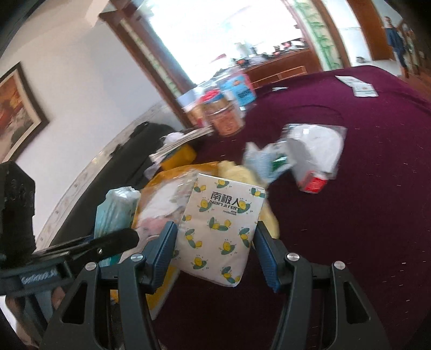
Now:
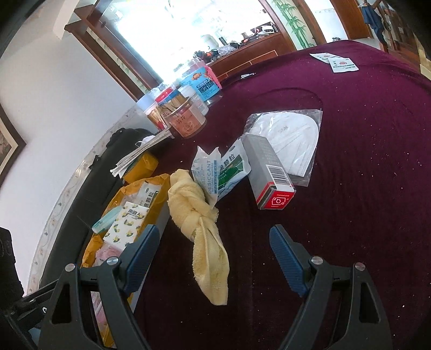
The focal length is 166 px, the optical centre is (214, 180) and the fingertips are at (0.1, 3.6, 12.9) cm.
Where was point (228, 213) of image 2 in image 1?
[274, 195]
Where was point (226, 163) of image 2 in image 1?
[273, 157]
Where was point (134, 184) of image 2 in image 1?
[176, 169]
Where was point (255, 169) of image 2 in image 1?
[298, 163]
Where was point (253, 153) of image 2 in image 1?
[296, 152]
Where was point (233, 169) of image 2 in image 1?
[280, 162]
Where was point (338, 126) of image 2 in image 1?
[357, 141]
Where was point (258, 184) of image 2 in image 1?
[300, 172]
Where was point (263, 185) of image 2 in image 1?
[305, 173]
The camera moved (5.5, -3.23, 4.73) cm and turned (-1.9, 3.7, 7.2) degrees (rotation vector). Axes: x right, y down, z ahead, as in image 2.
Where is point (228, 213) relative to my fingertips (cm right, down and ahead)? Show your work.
Match in image 1: (274, 195)
Lens distortion: too large to triangulate
Estimated depth ≈ 18.3 cm
Right of the camera = (x - centre x) * depth / focal length = (228 - 214) * 18.3 / 166 = 1.5 cm
Down from the camera = (y - centre y) * depth / focal length = (213 - 180) * 18.3 / 166 = 3.6 cm
Offset = (right, down, depth) - fingertips = (1.5, 3.6, 18.3) - (0.1, 3.6, 12.9) = (1.4, 0.0, 5.4) cm
Between the fingers? no
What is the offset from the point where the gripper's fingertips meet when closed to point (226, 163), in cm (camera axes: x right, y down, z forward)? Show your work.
Match in image 1: (273, 157)
Lens distortion: too large to triangulate
Estimated depth ≈ 20.2 cm
Right of the camera = (x - centre x) * depth / focal length = (226 - 214) * 20.2 / 166 = 1.5 cm
Down from the camera = (y - centre y) * depth / focal length = (163 - 180) * 20.2 / 166 = -2.1 cm
Offset = (right, down, depth) - fingertips = (1.5, -2.1, 20.2) - (0.1, 3.6, 12.9) = (1.4, -5.7, 7.3) cm
Between the fingers? no
